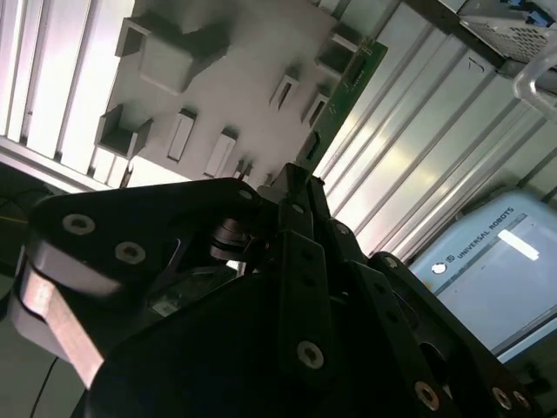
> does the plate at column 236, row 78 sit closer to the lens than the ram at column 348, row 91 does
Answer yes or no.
No.
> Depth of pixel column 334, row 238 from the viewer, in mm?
123 millimeters.
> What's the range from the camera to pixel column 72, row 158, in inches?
15.8 inches.
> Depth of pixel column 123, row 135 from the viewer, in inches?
14.3 inches.
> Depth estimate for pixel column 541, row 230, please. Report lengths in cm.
38.3 centimeters.
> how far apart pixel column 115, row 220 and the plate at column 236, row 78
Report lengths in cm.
28.8 centimeters.
